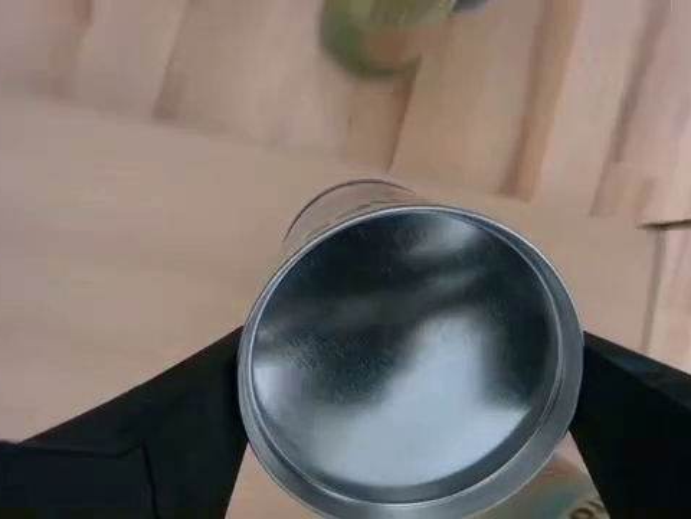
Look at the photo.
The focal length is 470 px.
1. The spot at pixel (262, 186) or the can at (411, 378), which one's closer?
It's the can at (411, 378).
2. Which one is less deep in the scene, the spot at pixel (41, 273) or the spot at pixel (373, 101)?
Going with the spot at pixel (41, 273).
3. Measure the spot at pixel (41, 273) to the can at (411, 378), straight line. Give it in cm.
I'd say 19.5cm.
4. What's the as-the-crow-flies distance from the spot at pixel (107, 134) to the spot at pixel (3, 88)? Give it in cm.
Close to 4.7cm.
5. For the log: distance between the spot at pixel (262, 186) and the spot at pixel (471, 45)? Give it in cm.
Straight line: 15.8cm.
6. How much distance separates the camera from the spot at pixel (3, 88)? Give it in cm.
That's 21.6cm.
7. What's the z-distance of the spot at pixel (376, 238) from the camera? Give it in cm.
Looks like 9.5cm.
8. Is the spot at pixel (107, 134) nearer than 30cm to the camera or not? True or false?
True
